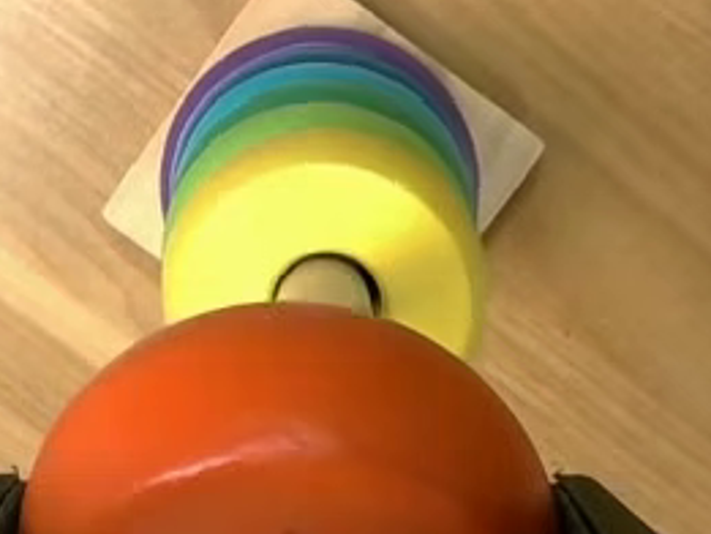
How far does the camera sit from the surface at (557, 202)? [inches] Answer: 11.6in
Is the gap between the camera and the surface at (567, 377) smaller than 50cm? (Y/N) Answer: Y
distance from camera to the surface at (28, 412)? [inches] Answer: 12.1in
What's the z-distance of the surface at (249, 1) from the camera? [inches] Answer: 10.3in
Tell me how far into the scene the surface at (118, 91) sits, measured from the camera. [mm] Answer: 284mm
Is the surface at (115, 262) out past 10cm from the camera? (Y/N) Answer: Y
